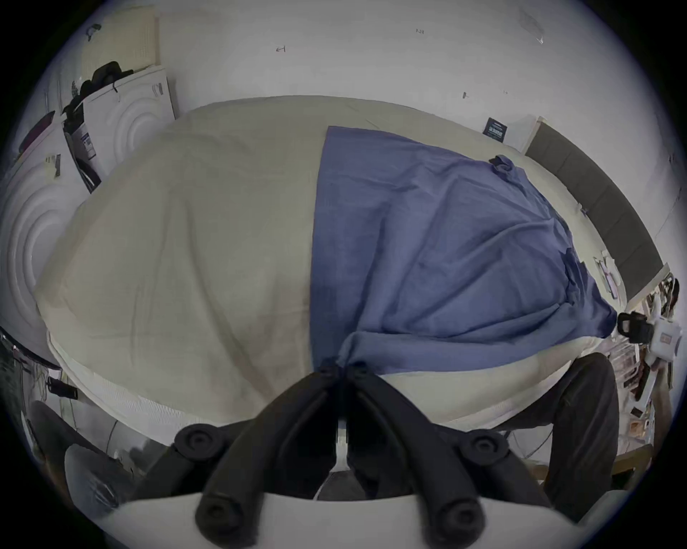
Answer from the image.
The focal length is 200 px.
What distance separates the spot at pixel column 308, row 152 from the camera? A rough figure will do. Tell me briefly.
It's about 31 cm away.
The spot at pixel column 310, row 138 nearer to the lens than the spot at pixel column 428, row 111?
Yes.
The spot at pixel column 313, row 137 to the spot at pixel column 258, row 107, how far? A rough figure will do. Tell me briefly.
It comes to 41 cm.
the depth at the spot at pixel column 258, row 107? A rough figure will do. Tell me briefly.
Around 50 cm.
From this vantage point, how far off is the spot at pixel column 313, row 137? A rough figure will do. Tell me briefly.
The spot at pixel column 313, row 137 sits about 34 cm away.
